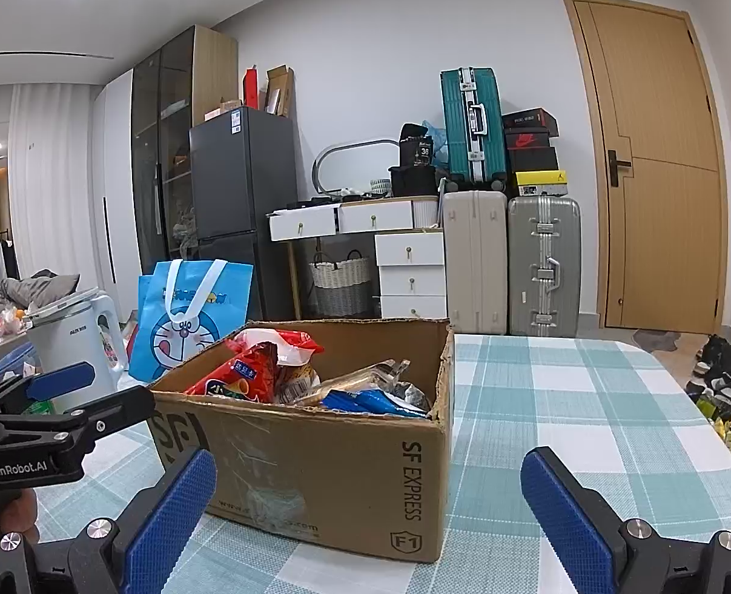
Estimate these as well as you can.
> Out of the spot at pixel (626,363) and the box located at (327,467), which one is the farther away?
the spot at pixel (626,363)
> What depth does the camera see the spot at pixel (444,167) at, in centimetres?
193.5 cm
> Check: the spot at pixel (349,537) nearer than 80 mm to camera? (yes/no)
no
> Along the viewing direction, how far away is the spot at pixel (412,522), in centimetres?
17.1 cm
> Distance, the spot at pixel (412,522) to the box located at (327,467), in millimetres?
56 mm
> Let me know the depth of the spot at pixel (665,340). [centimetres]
175.6 cm
